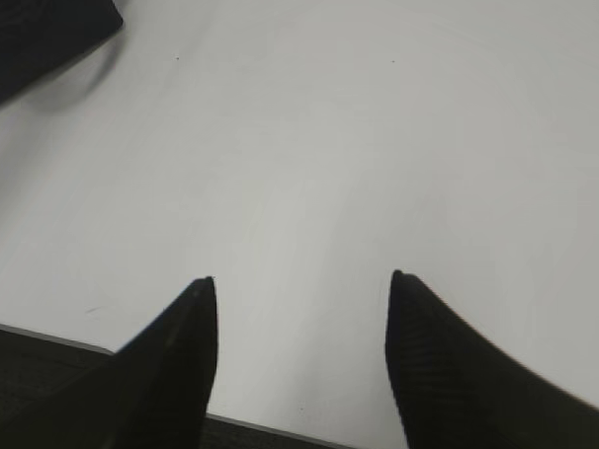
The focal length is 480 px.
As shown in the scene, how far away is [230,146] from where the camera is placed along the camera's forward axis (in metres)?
0.446

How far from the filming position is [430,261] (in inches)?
15.19

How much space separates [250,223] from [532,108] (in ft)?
1.005

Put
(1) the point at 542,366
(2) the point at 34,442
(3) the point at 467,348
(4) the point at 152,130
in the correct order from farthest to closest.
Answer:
(4) the point at 152,130
(1) the point at 542,366
(3) the point at 467,348
(2) the point at 34,442

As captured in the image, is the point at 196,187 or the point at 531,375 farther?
the point at 196,187

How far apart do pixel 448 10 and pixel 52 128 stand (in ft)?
1.471

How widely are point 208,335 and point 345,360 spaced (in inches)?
9.94

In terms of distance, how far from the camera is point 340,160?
1.445ft

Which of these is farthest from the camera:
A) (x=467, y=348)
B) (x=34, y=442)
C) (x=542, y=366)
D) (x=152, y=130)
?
(x=152, y=130)

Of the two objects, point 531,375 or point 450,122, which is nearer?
point 531,375

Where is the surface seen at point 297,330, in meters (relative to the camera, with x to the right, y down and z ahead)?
(-0.002, 0.077, 0.355)

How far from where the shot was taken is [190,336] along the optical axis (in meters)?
0.094

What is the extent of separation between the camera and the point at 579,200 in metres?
0.420

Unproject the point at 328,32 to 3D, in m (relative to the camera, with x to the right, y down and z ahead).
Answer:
(0.033, -0.216, 0.538)

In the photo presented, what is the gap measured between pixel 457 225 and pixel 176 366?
35.4cm

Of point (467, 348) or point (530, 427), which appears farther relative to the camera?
point (467, 348)

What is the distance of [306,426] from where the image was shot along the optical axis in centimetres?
32.1

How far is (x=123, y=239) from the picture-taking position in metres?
0.393

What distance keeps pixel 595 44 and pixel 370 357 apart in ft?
1.474

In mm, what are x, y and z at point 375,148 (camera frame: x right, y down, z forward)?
(70, -71, 448)

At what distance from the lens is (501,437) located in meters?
0.061

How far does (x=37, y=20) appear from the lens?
425mm

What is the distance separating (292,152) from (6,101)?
0.868ft
